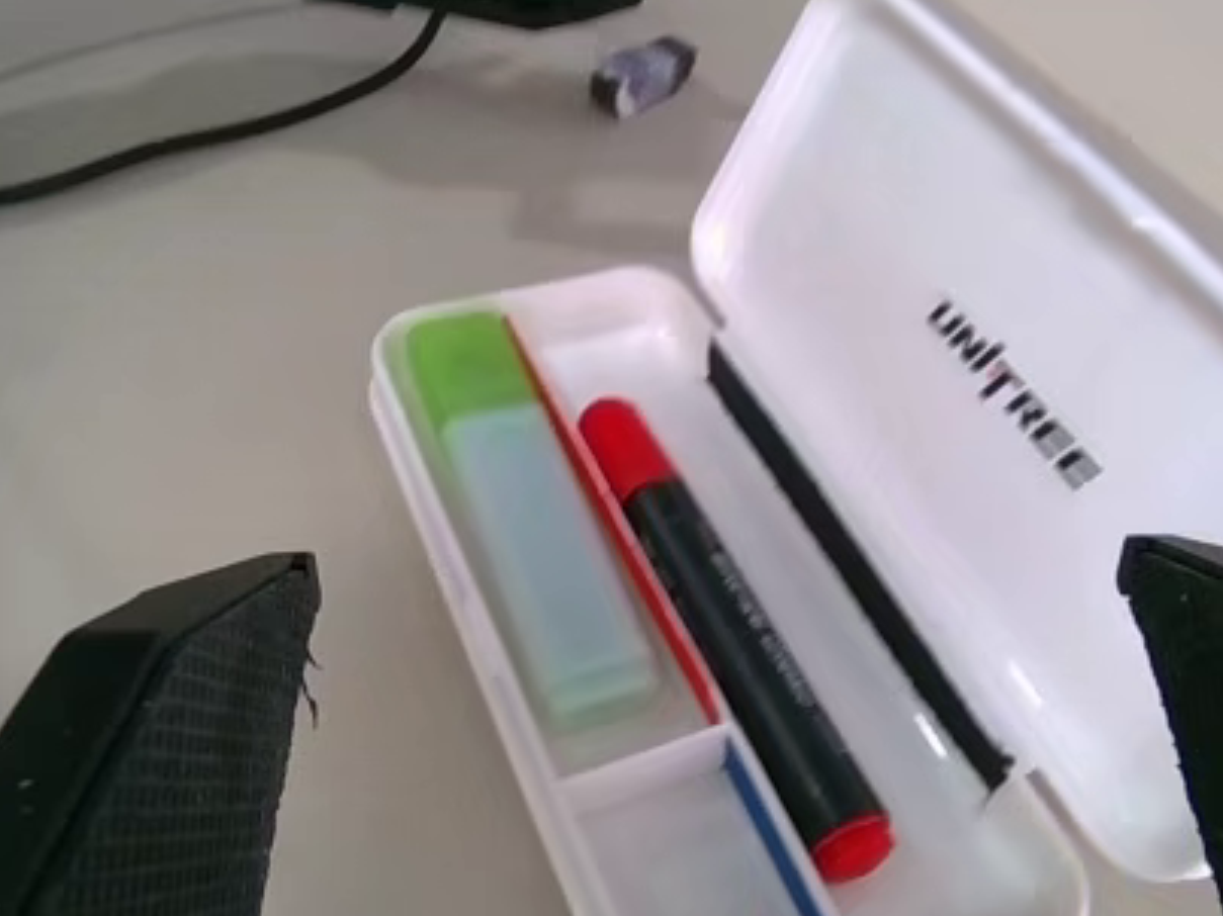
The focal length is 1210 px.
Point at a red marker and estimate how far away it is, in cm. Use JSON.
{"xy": [738, 650], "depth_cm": 24.4}
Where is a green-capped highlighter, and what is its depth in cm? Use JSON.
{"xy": [529, 498], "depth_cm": 26.8}
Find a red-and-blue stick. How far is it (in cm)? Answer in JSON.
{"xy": [802, 899], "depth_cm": 21.8}
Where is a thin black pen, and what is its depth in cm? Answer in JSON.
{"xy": [848, 574], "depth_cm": 26.9}
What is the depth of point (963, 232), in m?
0.250
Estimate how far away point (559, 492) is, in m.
0.268
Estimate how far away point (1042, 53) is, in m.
0.460
